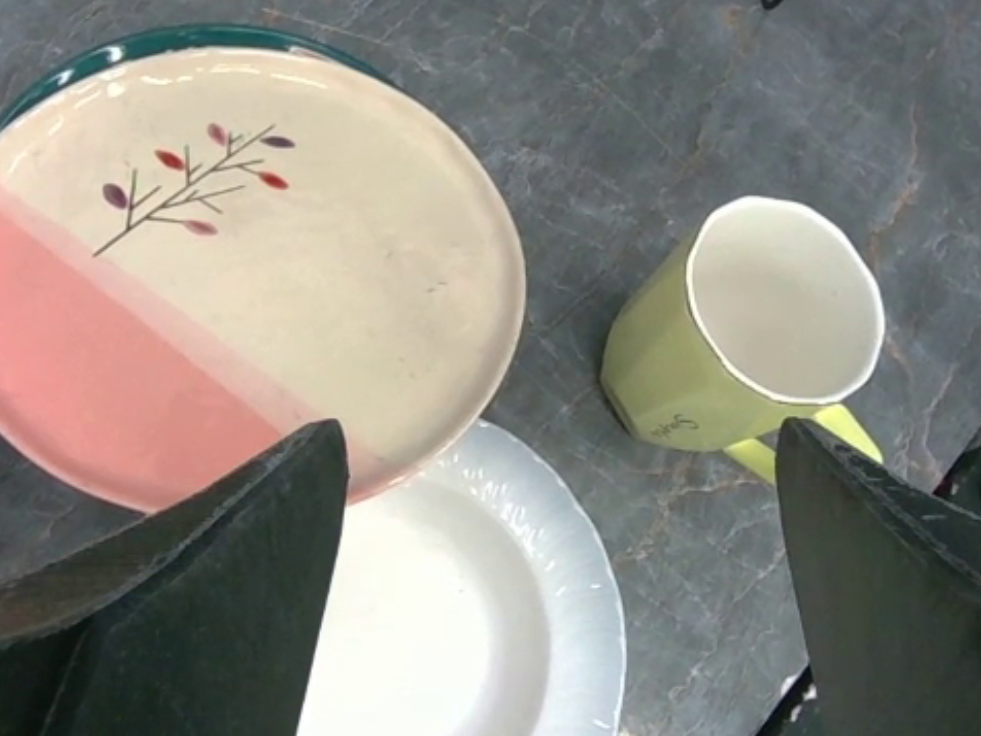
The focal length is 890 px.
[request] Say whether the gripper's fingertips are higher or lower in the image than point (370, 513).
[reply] In the image, the gripper's fingertips appear higher than point (370, 513).
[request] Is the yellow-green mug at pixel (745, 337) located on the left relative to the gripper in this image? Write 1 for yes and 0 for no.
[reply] 0
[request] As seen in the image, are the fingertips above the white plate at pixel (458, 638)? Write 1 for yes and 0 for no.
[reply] 1.
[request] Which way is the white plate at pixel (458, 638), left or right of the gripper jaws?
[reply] For the white plate at pixel (458, 638), it's left.
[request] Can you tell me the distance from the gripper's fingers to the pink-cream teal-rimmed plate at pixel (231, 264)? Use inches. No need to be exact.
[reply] Around 9 in, I'd say.
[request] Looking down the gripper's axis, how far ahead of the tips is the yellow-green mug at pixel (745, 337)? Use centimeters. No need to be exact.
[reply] 15 cm.
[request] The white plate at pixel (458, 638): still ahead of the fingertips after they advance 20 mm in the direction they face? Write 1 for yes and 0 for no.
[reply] 1
